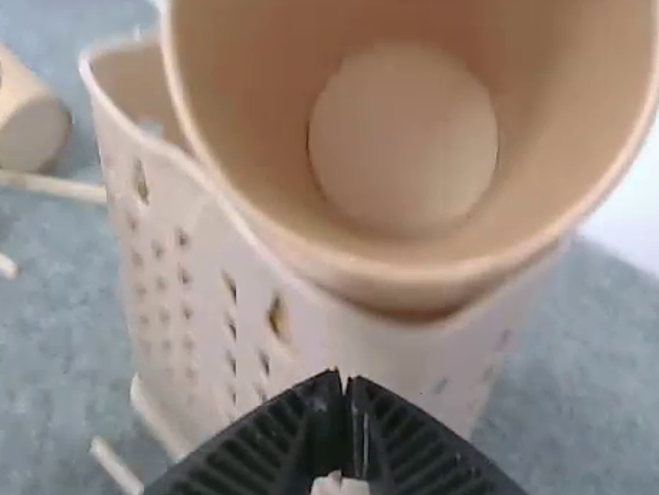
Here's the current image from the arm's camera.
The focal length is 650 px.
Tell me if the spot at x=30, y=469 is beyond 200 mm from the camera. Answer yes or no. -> yes
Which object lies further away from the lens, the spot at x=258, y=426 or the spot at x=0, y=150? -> Farther: the spot at x=0, y=150
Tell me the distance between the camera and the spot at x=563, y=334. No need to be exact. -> About 359 mm.
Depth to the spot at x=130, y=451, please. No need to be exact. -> About 304 mm from the camera.
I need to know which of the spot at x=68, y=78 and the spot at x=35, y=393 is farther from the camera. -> The spot at x=68, y=78 lies farther out.
